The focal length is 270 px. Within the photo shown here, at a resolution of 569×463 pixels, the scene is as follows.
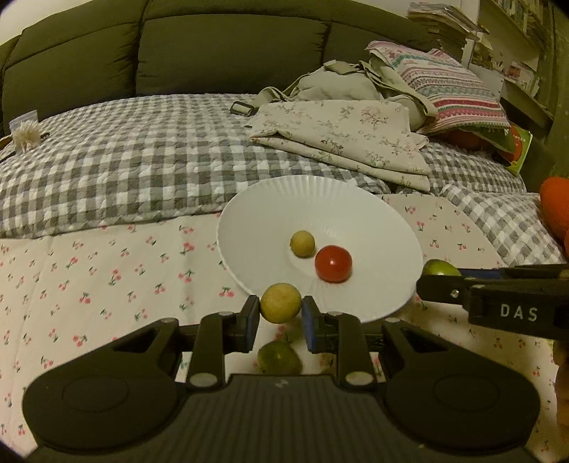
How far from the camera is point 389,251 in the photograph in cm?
27.7

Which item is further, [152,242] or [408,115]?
[408,115]

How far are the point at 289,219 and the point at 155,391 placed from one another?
273mm

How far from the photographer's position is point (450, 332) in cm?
22.5

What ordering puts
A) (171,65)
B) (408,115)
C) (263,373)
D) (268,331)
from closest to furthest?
(263,373)
(268,331)
(408,115)
(171,65)

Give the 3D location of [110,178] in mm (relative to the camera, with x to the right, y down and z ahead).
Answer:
(-221, -78, 285)

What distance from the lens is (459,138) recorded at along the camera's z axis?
0.536 meters

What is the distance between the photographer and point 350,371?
0.213 feet

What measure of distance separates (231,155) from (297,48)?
55.4 centimetres

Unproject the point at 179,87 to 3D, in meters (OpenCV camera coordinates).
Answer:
(-0.291, -0.437, 0.633)

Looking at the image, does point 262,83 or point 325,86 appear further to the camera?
point 262,83

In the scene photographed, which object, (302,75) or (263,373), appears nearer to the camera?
(263,373)

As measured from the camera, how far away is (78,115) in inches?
19.19

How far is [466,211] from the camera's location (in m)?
0.349

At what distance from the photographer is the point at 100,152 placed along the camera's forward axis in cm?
30.0

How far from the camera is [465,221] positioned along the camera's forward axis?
331mm

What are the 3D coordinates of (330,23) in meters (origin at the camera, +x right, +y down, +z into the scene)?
(0.162, -0.708, 0.643)

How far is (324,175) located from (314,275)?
159 mm

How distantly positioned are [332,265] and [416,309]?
107 mm

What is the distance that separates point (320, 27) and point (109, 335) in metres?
0.913

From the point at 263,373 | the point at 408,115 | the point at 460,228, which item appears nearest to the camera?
the point at 263,373

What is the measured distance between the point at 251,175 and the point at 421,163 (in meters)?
0.289

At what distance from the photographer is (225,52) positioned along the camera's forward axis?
61.1cm
